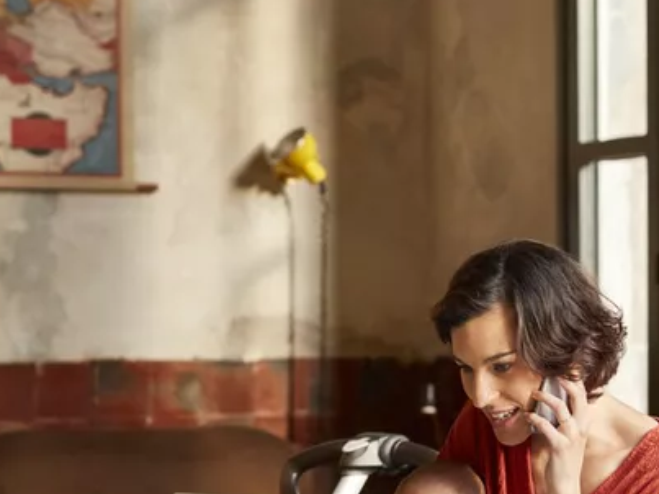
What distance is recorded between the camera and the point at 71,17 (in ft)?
19.5

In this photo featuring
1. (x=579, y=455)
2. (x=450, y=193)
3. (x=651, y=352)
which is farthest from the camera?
(x=450, y=193)

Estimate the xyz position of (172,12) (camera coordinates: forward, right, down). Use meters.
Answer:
(6.12, -0.54, -0.81)

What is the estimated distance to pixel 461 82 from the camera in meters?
6.23

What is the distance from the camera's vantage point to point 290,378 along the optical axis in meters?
6.21

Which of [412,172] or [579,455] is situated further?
[412,172]

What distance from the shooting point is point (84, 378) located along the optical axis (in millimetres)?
5947

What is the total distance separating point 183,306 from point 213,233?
0.28 meters

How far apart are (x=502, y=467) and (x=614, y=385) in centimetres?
258

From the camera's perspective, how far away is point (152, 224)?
6.06 m

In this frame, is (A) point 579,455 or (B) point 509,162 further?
(B) point 509,162

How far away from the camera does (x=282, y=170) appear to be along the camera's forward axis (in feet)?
20.0

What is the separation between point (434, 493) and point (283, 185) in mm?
3273

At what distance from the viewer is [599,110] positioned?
18.8 feet

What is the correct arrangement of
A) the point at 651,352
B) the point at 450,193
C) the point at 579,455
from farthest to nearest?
the point at 450,193 > the point at 651,352 > the point at 579,455

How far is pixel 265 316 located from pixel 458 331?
10.6 ft

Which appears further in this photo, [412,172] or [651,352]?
[412,172]

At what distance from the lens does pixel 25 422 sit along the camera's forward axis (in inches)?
230

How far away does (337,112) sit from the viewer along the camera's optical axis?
6.32 meters

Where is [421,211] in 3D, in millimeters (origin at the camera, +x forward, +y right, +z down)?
(6401, 331, -127)

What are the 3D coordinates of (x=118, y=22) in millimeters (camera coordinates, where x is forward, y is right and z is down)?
(6009, -717, -765)

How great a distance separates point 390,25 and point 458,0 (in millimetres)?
286

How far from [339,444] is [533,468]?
873mm
